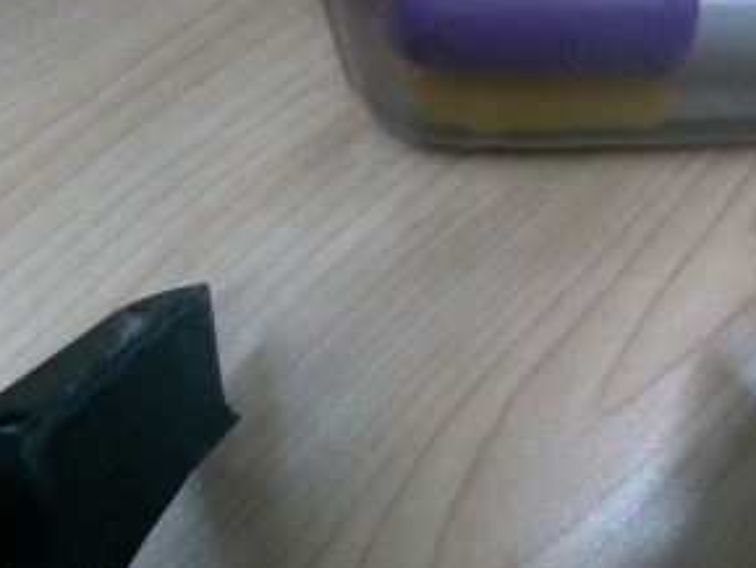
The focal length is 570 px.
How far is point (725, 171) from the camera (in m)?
0.120
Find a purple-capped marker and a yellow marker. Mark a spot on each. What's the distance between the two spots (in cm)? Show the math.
Purple-capped marker: at (469, 22), depth ≈ 8.6 cm
Yellow marker: at (480, 100), depth ≈ 10.5 cm
Difference across the image ≈ 0.6 cm
Depth difference = 10.5 − 8.6 = 1.9 cm
Straight-line distance = √(difference across the image² + depth difference²) = √(0.6² + 1.9²) = 2.0 cm
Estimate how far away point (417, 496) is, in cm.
9.2
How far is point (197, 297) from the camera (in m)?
0.079
